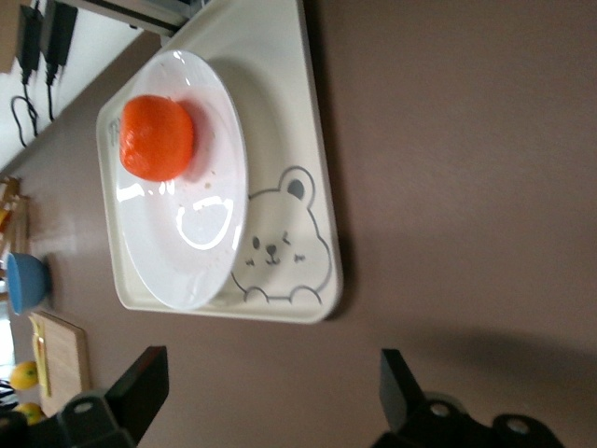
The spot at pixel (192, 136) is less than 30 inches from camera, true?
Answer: yep
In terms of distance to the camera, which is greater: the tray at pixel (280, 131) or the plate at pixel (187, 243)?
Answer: plate
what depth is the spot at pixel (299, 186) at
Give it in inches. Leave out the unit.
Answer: 10
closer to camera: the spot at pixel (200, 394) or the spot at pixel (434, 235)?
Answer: spot at pixel (434, 235)
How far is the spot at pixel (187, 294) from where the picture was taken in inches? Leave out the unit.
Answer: 13
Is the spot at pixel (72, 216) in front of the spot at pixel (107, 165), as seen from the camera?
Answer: nope
